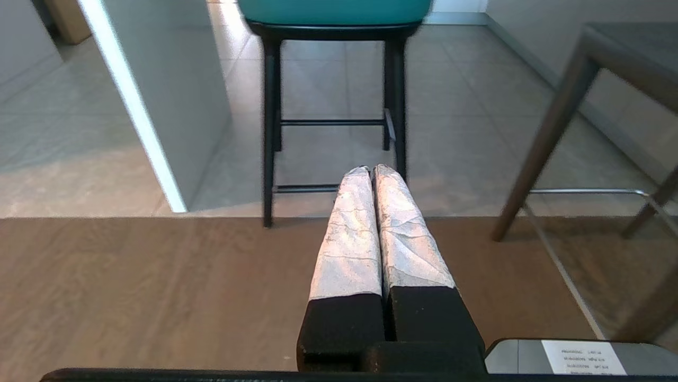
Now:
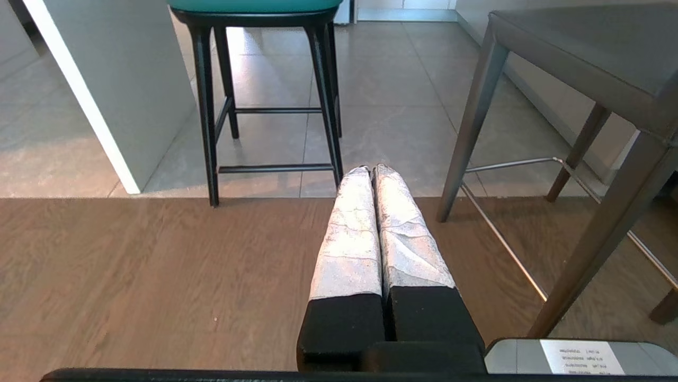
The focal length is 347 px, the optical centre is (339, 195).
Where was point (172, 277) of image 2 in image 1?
[233, 308]
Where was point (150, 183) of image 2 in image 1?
[196, 200]
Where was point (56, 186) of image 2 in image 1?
[97, 204]
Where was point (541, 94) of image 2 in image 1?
[595, 105]
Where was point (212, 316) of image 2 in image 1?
[282, 353]
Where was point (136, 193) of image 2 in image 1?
[182, 212]
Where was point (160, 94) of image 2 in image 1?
[203, 105]
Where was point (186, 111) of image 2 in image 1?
[224, 121]
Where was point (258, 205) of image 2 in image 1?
[314, 225]
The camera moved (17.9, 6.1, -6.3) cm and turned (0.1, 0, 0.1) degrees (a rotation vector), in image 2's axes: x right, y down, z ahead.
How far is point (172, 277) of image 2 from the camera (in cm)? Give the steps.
In image 1: (233, 308)
Lens distortion: small
Without the rotation = (233, 308) rotated by (-0.1, 0, -0.1) degrees = (233, 309)
Shift in x = 233 - 172 = 61 px
Pixels from centre = 233 - 339 = -106 px
Depth = (focal length * move right - pixels from centre * move ahead) / shift = (347 * 17.9 - (-106) * (-6.3)) / 61 = (6211.3 - 667.8) / 61 = 5543.5 / 61 = 90.9 cm
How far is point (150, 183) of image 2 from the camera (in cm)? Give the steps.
In image 1: (196, 200)
Lens distortion: small
Without the rotation = (196, 200) rotated by (-0.1, 0, -0.1) degrees = (196, 201)
Shift in x = 196 - 150 = 46 px
Pixels from centre = 196 - 339 = -143 px
Depth = (focal length * move right - pixels from centre * move ahead) / shift = (347 * 17.9 - (-143) * (-6.3)) / 46 = (6211.3 - 900.9) / 46 = 5310.4 / 46 = 115.4 cm
